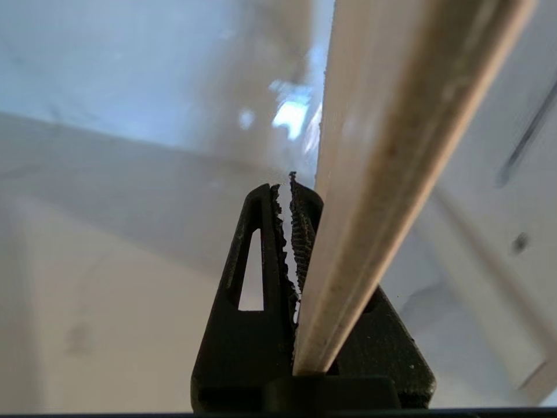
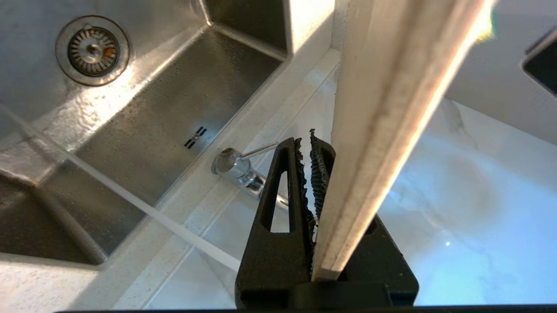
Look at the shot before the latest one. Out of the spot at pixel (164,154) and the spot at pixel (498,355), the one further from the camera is the spot at pixel (164,154).
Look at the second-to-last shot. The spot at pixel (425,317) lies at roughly 0.36m from the camera.
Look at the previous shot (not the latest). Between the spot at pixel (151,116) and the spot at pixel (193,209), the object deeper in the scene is the spot at pixel (151,116).
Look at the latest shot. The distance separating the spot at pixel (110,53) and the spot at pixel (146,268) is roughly 0.38m.
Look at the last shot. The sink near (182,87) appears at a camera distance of 0.56m.
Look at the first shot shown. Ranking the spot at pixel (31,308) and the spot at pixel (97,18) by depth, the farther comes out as the spot at pixel (97,18).
